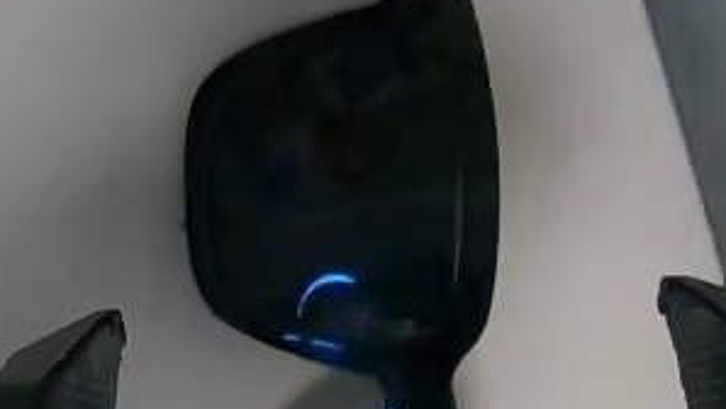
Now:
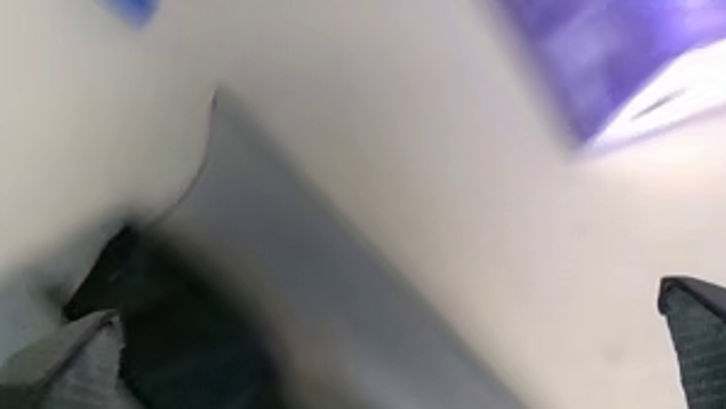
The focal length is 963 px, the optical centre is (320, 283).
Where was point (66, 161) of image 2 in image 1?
out of view
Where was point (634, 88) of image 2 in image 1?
out of view
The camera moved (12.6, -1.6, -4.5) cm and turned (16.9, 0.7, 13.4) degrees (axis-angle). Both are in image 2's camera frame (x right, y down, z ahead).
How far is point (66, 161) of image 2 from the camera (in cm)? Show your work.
In image 1: out of view, so can't triangulate
Depth ~ 27.0 cm
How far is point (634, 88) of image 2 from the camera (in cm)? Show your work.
In image 1: out of view, so can't triangulate
Depth ~ 28.3 cm
